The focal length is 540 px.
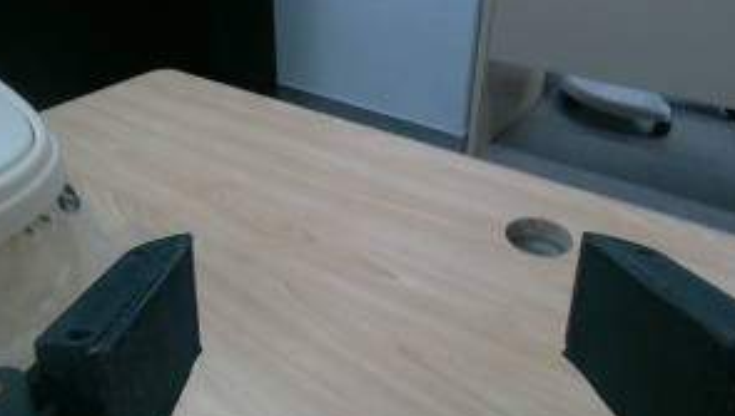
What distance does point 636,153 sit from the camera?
1.714 metres

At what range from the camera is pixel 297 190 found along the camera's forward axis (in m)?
0.467

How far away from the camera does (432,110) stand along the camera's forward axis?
1.698m

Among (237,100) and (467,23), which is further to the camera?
(467,23)

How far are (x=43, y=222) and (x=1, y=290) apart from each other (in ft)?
0.110

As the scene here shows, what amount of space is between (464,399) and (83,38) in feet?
4.741

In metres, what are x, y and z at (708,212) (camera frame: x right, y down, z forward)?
(0.882, 0.015, 1.448)

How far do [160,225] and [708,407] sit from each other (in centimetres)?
40.9

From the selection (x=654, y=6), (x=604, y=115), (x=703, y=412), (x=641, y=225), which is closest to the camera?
(x=703, y=412)

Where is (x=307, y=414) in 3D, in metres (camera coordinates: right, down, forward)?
(-0.032, 0.109, 0.280)

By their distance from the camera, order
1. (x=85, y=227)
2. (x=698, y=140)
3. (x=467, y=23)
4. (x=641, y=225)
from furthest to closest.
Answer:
(x=698, y=140)
(x=467, y=23)
(x=641, y=225)
(x=85, y=227)

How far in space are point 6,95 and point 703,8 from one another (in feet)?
4.432

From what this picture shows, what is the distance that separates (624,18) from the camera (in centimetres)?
129.7

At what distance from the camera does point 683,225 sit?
1.396 feet

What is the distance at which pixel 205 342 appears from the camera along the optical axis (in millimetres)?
322

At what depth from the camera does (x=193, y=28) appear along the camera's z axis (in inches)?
63.74

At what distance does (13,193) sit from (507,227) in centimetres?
32.7

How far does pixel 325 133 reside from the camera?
559 mm

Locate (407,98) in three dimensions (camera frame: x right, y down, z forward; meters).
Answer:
(0.122, -0.342, 1.726)

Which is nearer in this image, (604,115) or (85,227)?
(85,227)

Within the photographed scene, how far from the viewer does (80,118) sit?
0.591m

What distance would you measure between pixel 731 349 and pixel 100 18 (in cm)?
161.0

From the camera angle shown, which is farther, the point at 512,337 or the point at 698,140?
the point at 698,140
